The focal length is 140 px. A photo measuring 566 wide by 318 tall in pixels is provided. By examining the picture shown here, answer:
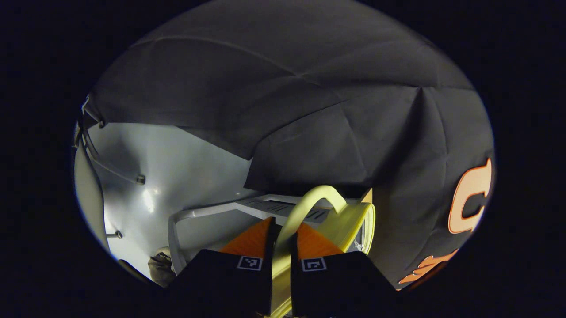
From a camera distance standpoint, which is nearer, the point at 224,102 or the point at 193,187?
the point at 224,102

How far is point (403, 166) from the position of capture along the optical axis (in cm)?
30.8

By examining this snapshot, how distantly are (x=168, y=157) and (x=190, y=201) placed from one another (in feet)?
0.943

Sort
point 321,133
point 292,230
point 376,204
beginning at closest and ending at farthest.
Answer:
point 292,230 → point 376,204 → point 321,133

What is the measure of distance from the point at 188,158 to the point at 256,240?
72.5 centimetres

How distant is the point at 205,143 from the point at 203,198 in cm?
35.2

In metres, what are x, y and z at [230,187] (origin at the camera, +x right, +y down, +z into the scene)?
(-0.316, 0.175, 0.810)

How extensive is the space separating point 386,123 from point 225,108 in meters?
0.532

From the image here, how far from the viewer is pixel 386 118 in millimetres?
328

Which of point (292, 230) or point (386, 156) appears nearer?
point (292, 230)

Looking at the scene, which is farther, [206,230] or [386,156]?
[206,230]

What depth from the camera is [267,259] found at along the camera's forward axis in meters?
0.062

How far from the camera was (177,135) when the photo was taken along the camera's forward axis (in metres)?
0.580

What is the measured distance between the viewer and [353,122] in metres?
0.421

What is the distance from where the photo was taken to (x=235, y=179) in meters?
0.836

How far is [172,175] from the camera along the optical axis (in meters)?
0.551

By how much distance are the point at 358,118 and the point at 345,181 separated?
0.280 m

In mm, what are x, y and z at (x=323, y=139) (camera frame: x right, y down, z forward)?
(160, -99, 528)

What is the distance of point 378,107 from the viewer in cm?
33.6

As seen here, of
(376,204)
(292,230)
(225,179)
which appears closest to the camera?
(292,230)

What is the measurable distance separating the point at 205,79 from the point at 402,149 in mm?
618

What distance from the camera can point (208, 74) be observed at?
10.63 inches

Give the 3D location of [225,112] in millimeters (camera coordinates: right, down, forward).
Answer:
(-207, -205, 458)
